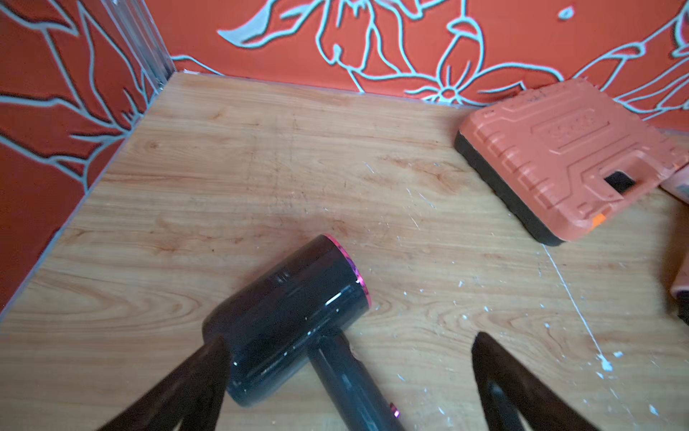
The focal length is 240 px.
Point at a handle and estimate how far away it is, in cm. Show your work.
Pixel: (364, 409)
Edge pixels: (334, 403), (371, 377)
Apparent size = sqrt((371 - 334)**2 + (403 - 377)**2) = 45 px
Real size ~ 3.0 cm
Depth = focal length * real size / apparent size = 240 * 3.0 / 45 = 16.0 cm
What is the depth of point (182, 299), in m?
0.228
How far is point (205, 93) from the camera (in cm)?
37.6
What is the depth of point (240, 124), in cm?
35.1
